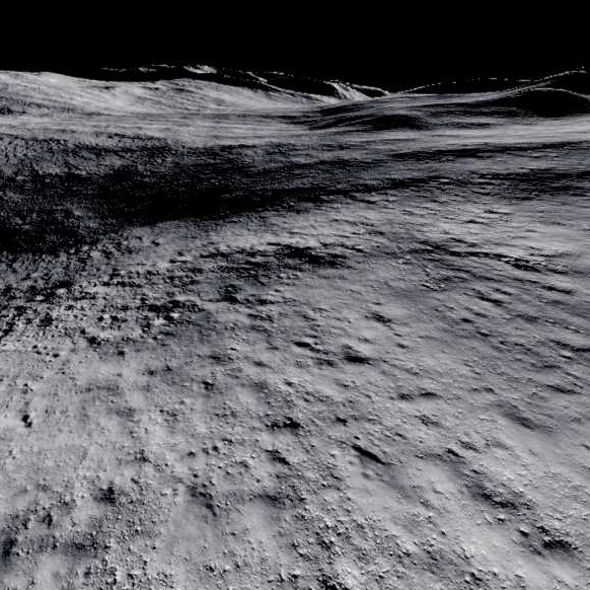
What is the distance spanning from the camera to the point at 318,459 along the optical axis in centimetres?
810

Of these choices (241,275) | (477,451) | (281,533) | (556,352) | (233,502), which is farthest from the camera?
(241,275)

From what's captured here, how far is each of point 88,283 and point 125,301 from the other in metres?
7.82

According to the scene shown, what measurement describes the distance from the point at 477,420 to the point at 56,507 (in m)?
10.7

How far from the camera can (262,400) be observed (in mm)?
10249

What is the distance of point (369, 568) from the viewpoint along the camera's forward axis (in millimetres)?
5898

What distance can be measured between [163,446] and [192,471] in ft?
4.56

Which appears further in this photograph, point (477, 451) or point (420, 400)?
point (420, 400)

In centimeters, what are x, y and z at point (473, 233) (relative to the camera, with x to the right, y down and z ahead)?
(1201, -413, 2180)

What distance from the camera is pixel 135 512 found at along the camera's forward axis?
24.1 feet

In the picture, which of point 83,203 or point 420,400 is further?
point 83,203

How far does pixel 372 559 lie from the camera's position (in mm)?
6028

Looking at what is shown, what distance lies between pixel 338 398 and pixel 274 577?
479 centimetres

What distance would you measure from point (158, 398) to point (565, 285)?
1758 centimetres

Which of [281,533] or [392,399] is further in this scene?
[392,399]

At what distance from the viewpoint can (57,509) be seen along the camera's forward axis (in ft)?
25.0

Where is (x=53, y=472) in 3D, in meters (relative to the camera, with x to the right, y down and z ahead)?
(-6.45, 4.74, 8.64)

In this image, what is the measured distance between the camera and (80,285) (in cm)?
2548

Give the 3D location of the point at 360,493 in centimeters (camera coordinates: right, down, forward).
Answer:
(145, 439, 720)

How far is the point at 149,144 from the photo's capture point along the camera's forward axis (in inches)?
3139

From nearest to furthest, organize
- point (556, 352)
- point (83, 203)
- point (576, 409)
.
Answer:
1. point (576, 409)
2. point (556, 352)
3. point (83, 203)

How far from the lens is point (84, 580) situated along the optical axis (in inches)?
244

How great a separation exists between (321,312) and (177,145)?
7952 cm
